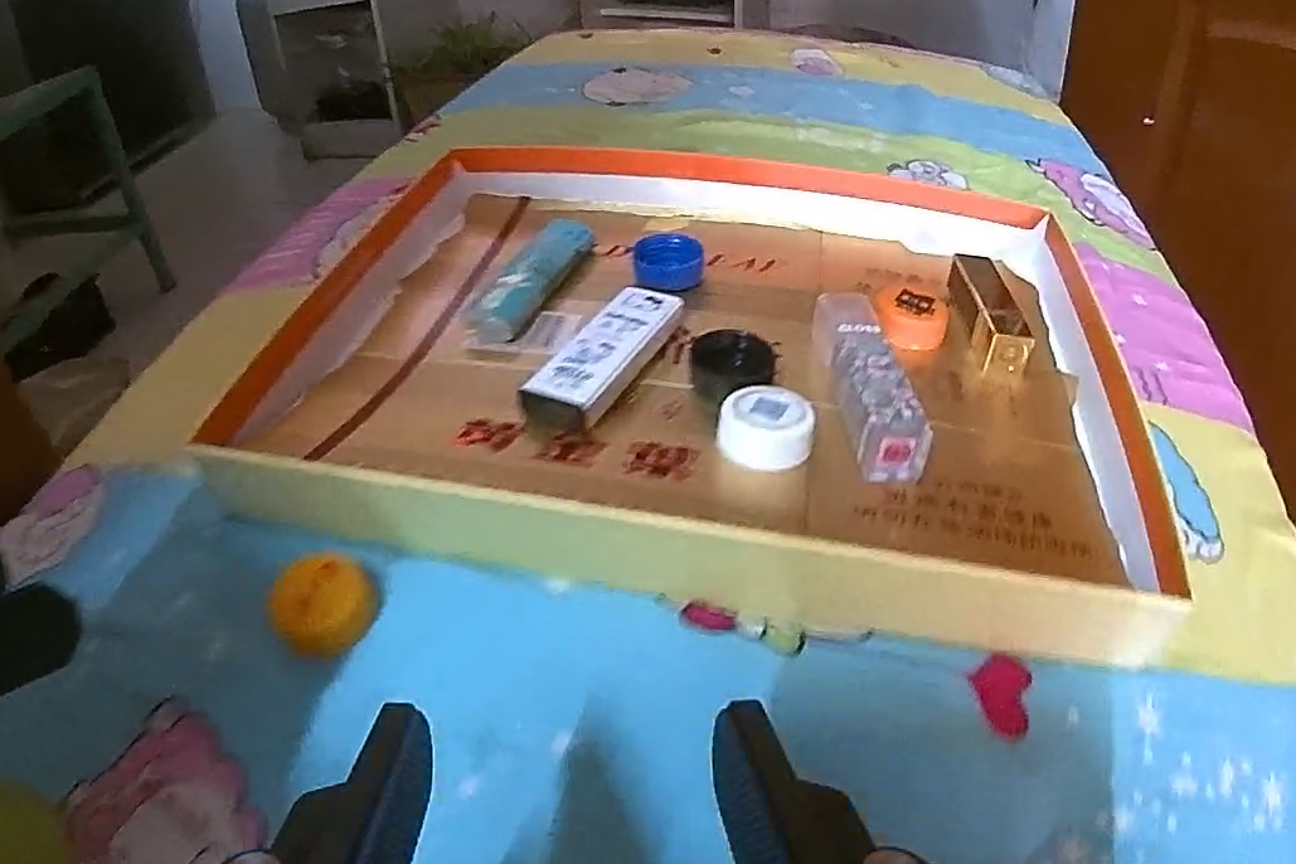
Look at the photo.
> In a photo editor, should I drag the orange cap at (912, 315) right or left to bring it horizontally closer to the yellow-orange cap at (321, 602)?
left
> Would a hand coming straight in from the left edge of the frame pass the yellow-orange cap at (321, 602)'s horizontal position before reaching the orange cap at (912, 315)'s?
yes
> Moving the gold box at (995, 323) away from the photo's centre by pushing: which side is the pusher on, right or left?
left
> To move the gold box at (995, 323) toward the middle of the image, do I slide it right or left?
left
